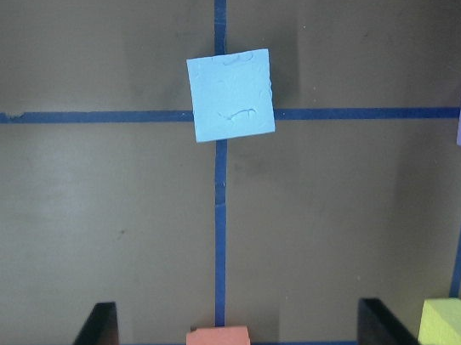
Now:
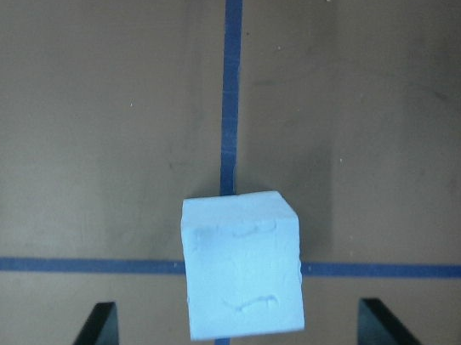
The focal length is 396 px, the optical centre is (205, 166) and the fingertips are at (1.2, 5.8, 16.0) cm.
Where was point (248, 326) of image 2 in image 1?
[236, 131]
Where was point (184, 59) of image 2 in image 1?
out of view
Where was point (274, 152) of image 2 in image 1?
[254, 22]
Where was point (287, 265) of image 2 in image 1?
[261, 84]
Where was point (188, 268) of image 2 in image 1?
[193, 89]
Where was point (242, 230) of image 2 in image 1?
[229, 59]
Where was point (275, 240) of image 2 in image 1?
[252, 65]
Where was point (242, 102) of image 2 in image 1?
out of view
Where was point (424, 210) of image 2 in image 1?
[368, 64]
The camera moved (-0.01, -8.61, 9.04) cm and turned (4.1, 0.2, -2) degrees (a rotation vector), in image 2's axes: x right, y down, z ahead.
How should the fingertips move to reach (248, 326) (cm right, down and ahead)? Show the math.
Match in image 1: (236, 131)
Lens distortion: small
Without the rotation = (236, 131) rotated by (-4.1, -0.2, 2) degrees = (235, 161)
Parallax in y = 161 - 326 = -165 px
Pixels from centre = 161 - 166 = -5 px
Depth = (focal length × move down - pixels from centre × move ahead) / parallax = (396 × (-8.61) - (-5) × 9.04) / (-165) = (-3409.56 - (-45.2)) / (-165) = -3364.36 / (-165) = 20.4 cm
Right of the camera = (x - centre x) × depth / focal length = (248 - 205) × 20.4 / 396 = 2.2 cm
Down from the camera = (y - centre y) × depth / focal length = (326 - 166) × 20.4 / 396 = 8.2 cm
Offset = (right, down, depth) - fingertips = (2.2, 8.2, 20.4) - (1.2, 5.8, 16.0) = (1.0, 2.4, 4.4) cm
Between the fingers? no
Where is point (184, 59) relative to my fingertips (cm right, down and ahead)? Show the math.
Match in image 1: out of view, so can't triangulate
Estimated depth ≈ 23.5 cm
Right of the camera = (x - centre x) × depth / focal length = (184 - 205) × 23.5 / 396 = -1.2 cm
Down from the camera = (y - centre y) × depth / focal length = (59 - 166) × 23.5 / 396 = -6.3 cm
Offset = (right, down, depth) - fingertips = (-1.2, -6.3, 23.5) - (1.2, 5.8, 16.0) = (-2.4, -12.1, 7.5) cm
Between the fingers? no
